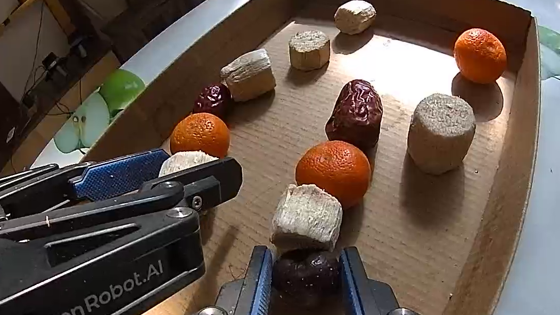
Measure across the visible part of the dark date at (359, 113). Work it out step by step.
Physical size ≈ 2.4 cm
Edges: (334, 106), (381, 119)
Size in pixels = √((381 − 334)² + (119 − 106)²) = 49 px
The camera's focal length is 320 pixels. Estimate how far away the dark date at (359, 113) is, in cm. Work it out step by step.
Distance from the camera = focal length × physical size ÷ size in pixels = 320 × 2.4 ÷ 49 = 15.7 cm
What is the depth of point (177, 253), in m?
0.068
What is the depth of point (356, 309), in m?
0.084
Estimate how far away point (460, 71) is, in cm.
17.5
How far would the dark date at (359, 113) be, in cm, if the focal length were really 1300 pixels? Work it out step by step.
Distance from the camera = focal length × physical size ÷ size in pixels = 1300 × 2.4 ÷ 49 = 63.7 cm
